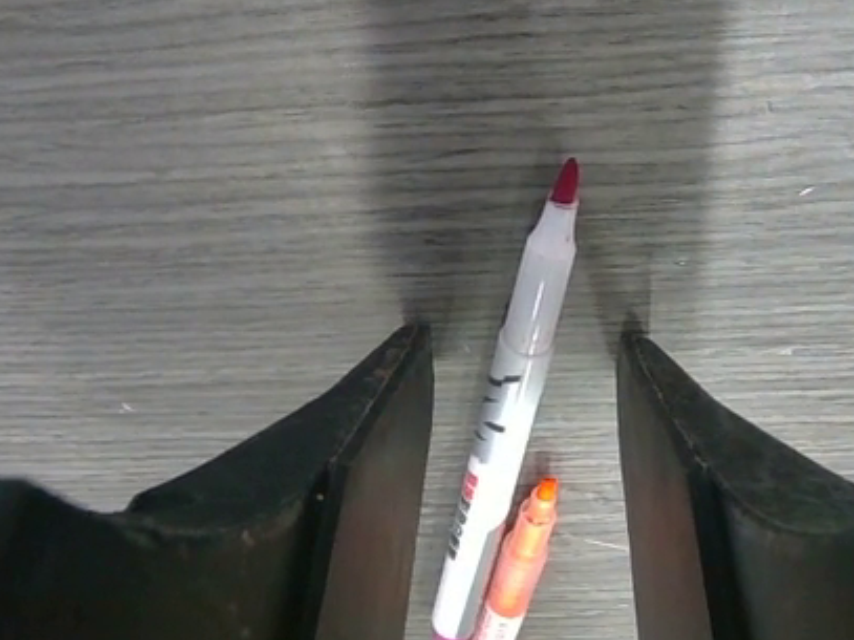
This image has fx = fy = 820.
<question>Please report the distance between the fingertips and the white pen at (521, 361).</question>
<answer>It measures 7 mm.</answer>
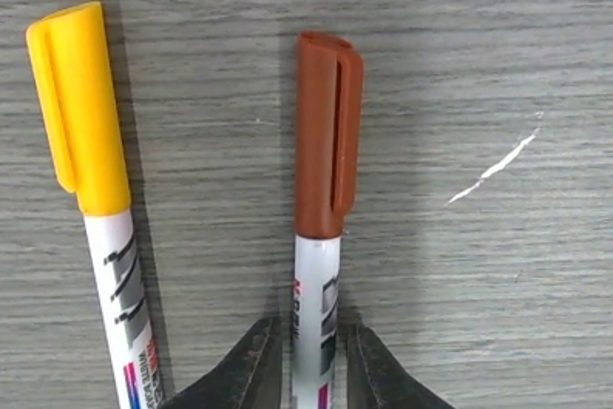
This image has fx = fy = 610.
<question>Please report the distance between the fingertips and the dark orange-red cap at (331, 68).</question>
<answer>It measures 65 mm.</answer>
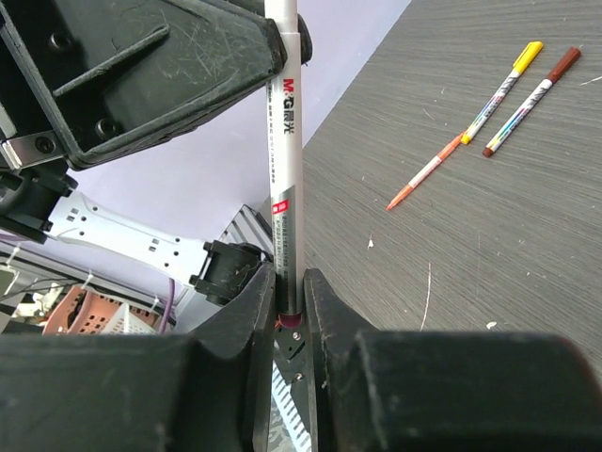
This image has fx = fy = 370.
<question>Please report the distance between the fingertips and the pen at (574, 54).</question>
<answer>It measures 435 mm.</answer>
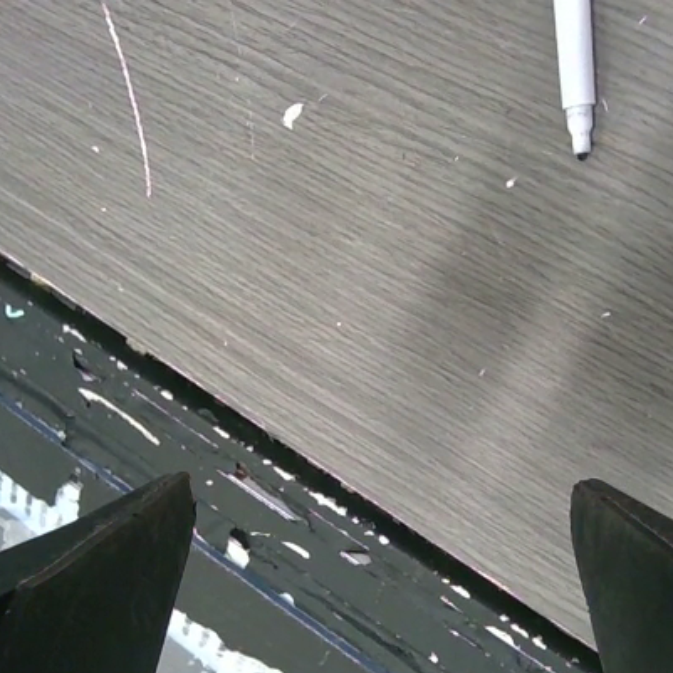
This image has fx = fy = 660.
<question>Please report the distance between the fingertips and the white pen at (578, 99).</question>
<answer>It measures 121 mm.</answer>
